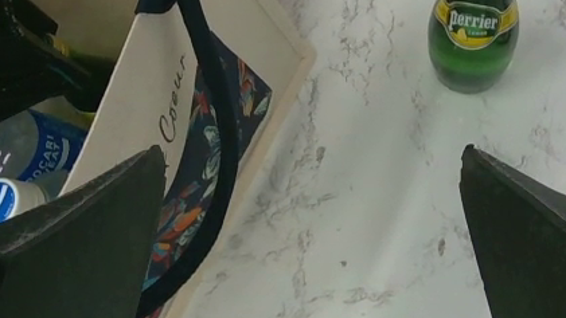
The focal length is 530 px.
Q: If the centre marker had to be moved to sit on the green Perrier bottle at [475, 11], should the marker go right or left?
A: Right.
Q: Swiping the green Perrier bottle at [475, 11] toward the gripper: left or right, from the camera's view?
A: Left.
